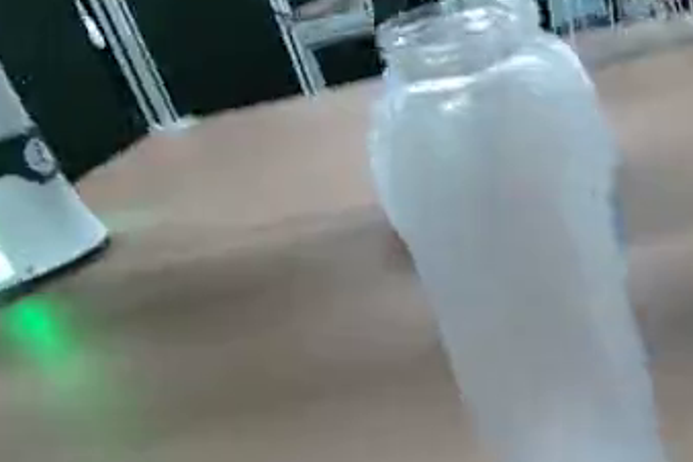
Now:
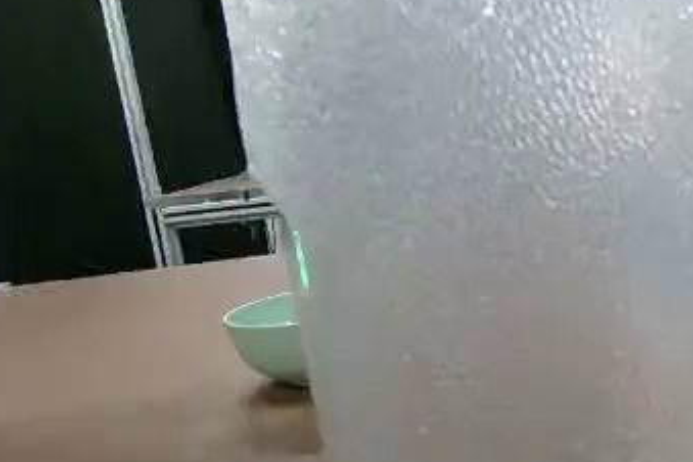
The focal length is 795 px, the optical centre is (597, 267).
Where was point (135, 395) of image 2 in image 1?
[315, 223]
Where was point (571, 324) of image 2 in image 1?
[530, 271]
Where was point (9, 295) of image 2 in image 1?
[195, 127]
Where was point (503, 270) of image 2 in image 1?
[498, 251]
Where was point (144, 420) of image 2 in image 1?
[325, 243]
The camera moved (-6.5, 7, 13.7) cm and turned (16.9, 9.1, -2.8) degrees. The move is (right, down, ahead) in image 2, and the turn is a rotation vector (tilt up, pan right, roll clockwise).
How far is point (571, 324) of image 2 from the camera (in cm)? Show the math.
In image 1: (530, 271)
Lens distortion: small
Corrected for the turn = (530, 271) rotated by (-16.9, -9.1, 2.8) degrees = (387, 510)
Shift in y = 510 - 324 = 186 px
Pixels from centre = 510 - 267 = 243 px
Depth = (focal length * move down - pixels from centre * move ahead) / shift = (795 * 7 - 243 * 13.7) / 186 = (5565 - 3329.1) / 186 = 2235.9 / 186 = 12.0 cm
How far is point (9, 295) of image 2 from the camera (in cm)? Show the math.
In image 1: (195, 127)
Lens distortion: too large to triangulate
Depth by eye: about 116.2 cm
